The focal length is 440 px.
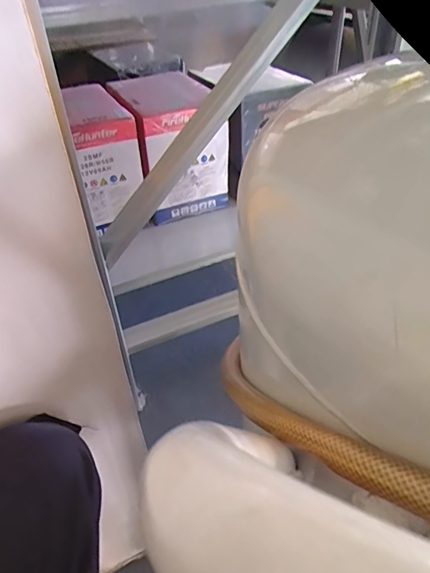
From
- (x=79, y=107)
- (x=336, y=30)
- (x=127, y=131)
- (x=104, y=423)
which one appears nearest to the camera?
(x=104, y=423)

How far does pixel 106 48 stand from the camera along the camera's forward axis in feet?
4.275

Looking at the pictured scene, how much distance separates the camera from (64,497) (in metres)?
0.368

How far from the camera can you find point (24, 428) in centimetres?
40.8

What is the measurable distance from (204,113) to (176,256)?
437mm

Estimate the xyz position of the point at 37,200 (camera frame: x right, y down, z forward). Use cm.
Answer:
(-14.3, -7.0, 35.9)

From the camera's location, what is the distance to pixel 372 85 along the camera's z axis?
310mm

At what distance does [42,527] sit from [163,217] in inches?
27.52

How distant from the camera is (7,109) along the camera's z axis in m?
0.373

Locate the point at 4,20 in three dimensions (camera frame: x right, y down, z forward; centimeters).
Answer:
(-14.2, -18.0, 30.1)

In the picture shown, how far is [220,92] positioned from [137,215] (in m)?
0.223

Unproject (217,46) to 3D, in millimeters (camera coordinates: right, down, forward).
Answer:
(8, -810, 1496)

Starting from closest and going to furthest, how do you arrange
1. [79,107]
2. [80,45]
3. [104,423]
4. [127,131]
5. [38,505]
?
[38,505], [104,423], [127,131], [79,107], [80,45]

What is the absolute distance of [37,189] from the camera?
347 millimetres

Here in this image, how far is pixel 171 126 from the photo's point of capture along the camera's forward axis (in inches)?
33.82

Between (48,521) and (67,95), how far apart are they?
0.846 meters

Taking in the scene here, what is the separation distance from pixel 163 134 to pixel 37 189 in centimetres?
55.3

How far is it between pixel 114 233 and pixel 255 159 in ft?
1.594

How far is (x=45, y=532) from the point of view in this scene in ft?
1.169

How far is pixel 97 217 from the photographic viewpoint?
89.0 cm

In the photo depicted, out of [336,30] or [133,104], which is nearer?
[133,104]

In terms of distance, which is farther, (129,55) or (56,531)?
(129,55)
